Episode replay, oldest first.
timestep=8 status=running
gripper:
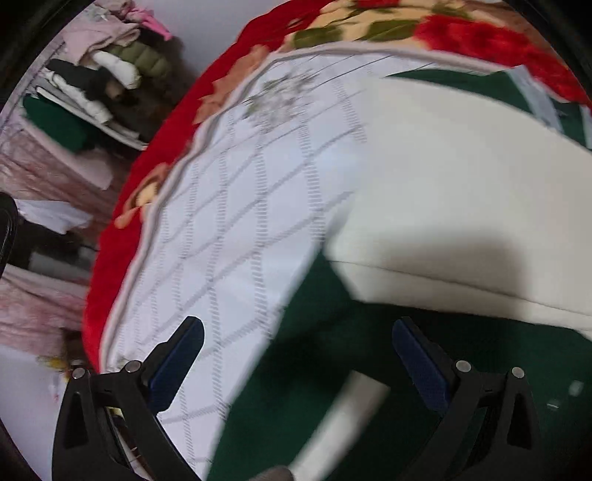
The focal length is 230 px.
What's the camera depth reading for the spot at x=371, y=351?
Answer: 13.3 centimeters
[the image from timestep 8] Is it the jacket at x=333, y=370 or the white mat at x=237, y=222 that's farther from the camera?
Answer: the white mat
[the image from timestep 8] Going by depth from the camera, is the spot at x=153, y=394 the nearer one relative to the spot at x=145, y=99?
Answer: yes
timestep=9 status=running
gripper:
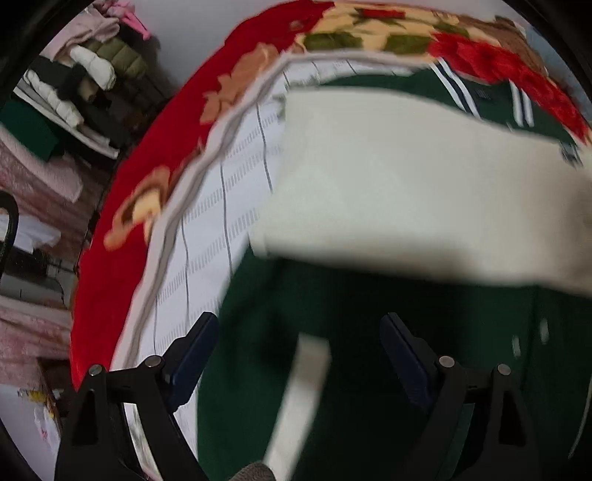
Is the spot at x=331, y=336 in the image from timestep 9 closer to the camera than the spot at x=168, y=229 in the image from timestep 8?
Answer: yes
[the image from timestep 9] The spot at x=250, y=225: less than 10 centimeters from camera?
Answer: no
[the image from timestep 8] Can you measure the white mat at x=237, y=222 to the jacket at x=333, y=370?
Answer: 16.4 centimeters
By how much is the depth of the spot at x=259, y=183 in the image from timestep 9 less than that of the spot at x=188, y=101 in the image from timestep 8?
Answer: 18.4 centimeters
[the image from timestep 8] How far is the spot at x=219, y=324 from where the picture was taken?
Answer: 18.8 centimeters
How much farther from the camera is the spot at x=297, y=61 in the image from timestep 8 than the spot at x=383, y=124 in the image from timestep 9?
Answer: 11.6 centimeters
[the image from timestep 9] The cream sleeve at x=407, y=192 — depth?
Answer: 16.6 centimeters
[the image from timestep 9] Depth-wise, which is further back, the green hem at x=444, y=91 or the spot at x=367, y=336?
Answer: the green hem at x=444, y=91
